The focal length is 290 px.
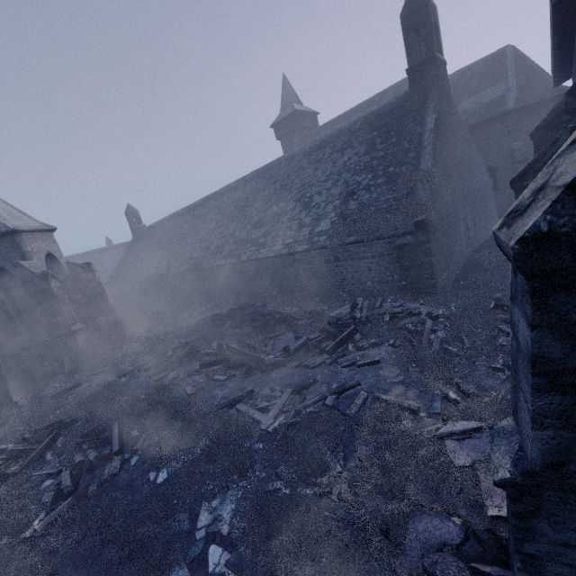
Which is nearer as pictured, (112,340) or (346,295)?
(346,295)

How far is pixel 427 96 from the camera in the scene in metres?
13.7

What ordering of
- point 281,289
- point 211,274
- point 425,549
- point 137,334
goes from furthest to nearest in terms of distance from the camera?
1. point 211,274
2. point 137,334
3. point 281,289
4. point 425,549

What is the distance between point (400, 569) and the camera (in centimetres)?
338

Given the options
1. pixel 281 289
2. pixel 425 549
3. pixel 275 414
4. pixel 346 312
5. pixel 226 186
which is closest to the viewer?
pixel 425 549

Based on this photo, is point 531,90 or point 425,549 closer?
point 425,549

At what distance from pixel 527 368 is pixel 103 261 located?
60558 mm

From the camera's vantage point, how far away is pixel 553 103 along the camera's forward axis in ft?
62.1

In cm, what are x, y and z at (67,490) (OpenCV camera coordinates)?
(-493, 455, 646)

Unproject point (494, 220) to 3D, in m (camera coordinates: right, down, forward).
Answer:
(13.84, -4.49, 19.30)

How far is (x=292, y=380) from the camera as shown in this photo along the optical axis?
8.55 m

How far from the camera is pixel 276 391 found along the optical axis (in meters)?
8.23

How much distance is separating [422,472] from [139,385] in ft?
35.0

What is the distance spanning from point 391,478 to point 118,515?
5.01 m

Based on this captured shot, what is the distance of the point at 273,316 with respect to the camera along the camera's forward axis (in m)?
12.8

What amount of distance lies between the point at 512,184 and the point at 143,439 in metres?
11.3

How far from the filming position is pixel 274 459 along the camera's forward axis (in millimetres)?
5730

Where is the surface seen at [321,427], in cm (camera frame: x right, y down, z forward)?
(70, 290, 600)

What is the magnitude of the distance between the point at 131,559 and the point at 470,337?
8521mm

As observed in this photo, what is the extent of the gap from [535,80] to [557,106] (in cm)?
1574

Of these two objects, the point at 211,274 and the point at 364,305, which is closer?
the point at 364,305

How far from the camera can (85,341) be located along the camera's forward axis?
14.6 metres

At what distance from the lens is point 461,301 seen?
32.2ft
